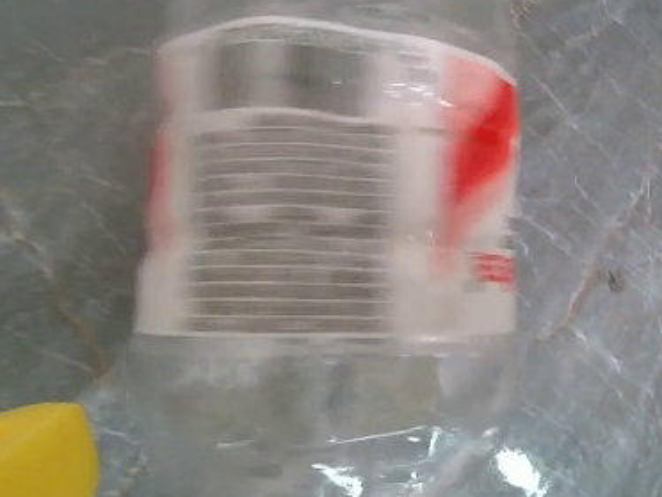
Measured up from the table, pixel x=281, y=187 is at 5.9 centimeters.
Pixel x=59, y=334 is 0.0 centimeters above the table.
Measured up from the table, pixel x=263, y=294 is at 5.6 centimeters.
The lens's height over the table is 15.3 centimeters.
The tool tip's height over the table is 7.0 centimeters.
